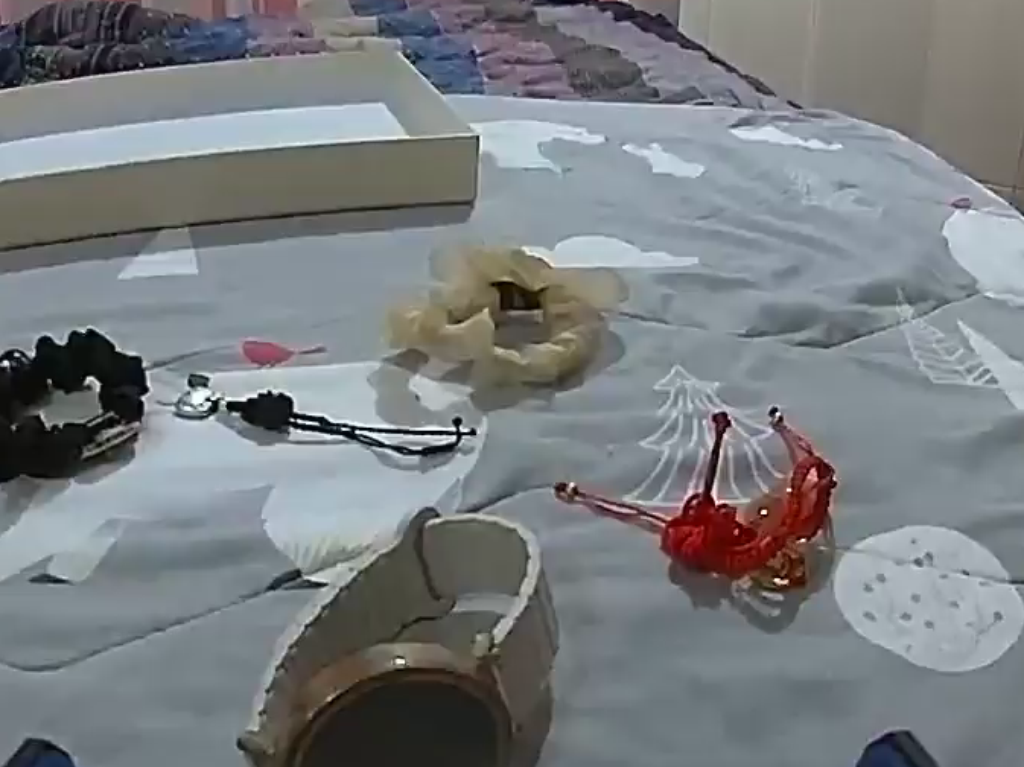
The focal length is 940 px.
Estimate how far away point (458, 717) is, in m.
0.159
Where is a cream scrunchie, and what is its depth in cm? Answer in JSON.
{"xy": [478, 286], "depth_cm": 32.5}
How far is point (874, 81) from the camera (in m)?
2.437
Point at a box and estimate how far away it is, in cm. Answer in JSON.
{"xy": [47, 136], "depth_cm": 57.0}
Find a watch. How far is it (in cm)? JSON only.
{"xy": [394, 699], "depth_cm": 15.4}
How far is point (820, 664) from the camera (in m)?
0.204
